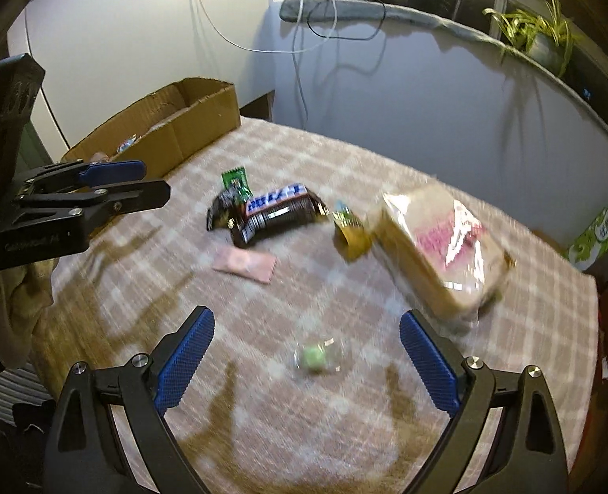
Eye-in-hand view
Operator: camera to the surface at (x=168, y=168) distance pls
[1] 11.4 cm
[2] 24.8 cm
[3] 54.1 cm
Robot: [2]
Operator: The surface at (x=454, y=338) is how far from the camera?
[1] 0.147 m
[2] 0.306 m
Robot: [1]
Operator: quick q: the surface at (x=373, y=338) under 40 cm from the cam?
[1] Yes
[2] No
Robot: [1]
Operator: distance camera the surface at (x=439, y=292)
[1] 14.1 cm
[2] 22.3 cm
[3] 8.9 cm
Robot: [1]
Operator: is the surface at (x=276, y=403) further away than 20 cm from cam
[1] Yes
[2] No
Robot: [2]
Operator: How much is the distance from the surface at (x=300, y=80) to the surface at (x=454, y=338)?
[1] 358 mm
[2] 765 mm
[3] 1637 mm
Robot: [2]
